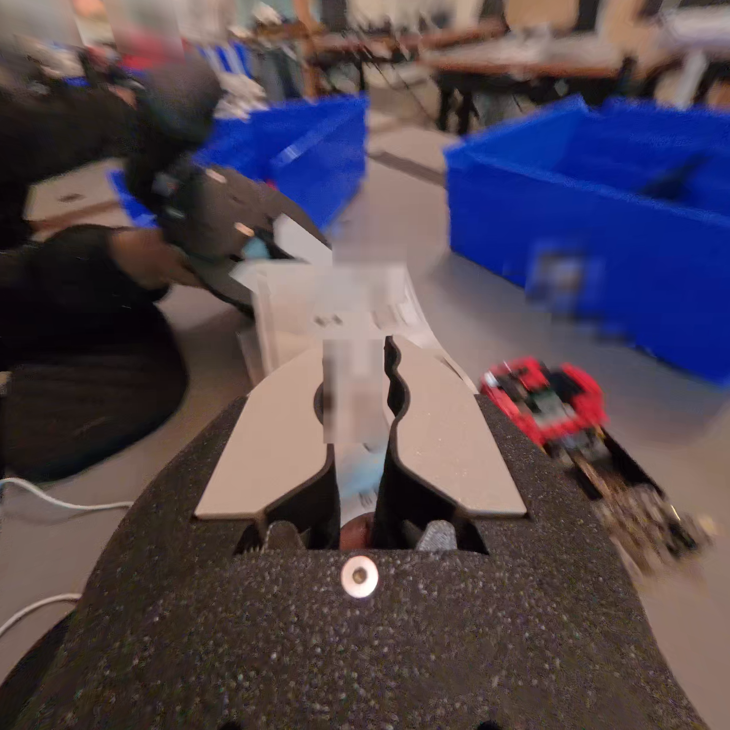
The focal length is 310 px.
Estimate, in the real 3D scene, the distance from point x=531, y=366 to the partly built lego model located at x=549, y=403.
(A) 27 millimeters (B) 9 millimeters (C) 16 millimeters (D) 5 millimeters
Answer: (A)
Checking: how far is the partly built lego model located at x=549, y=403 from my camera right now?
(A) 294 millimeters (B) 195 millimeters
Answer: (B)
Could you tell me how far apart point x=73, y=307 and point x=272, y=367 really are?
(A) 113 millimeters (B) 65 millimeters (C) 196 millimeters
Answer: (C)
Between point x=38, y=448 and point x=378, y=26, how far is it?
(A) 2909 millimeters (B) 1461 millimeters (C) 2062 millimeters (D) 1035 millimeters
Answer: (A)
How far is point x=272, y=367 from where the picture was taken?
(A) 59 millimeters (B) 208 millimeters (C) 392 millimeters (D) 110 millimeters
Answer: (B)
